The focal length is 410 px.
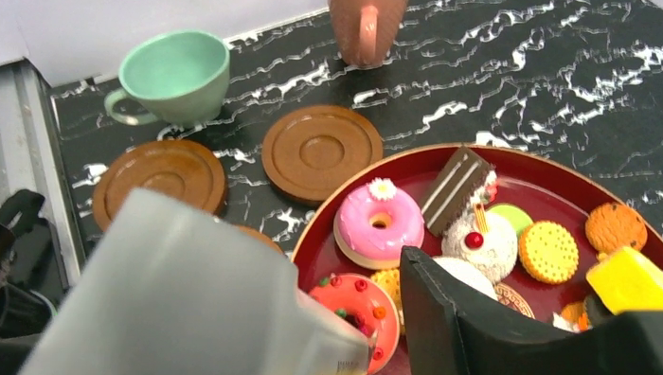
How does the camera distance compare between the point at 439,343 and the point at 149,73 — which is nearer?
the point at 439,343

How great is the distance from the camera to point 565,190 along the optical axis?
34.5 cm

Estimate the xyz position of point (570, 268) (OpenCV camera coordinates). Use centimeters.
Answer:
(18.2, 6.1, 30.1)

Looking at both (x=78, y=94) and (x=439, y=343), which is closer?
(x=439, y=343)

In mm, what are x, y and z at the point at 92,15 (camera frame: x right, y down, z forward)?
(-252, -181, 447)

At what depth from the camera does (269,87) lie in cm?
43.5

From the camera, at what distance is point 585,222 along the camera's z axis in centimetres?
32.7

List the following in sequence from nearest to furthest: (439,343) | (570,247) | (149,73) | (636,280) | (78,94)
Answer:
(439,343) < (636,280) < (570,247) < (149,73) < (78,94)

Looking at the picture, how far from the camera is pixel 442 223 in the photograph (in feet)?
1.057

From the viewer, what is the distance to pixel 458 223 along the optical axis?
30.7 centimetres

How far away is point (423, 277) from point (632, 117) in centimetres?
42.6

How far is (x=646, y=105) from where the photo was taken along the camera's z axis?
418 mm

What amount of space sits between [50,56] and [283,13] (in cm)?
27.1

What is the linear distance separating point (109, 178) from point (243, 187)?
0.114 meters

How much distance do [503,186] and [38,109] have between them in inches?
18.08

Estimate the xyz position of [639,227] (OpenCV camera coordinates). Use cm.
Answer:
(23.8, 3.1, 30.4)

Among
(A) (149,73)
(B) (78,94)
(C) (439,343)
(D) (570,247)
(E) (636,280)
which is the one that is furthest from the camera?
(B) (78,94)

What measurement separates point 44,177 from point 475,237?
1.228ft

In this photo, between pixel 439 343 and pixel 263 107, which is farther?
pixel 263 107

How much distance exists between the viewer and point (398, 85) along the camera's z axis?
0.435 metres

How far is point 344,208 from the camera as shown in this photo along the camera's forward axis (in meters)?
0.312

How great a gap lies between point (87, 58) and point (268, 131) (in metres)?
0.253

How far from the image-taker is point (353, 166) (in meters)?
0.364
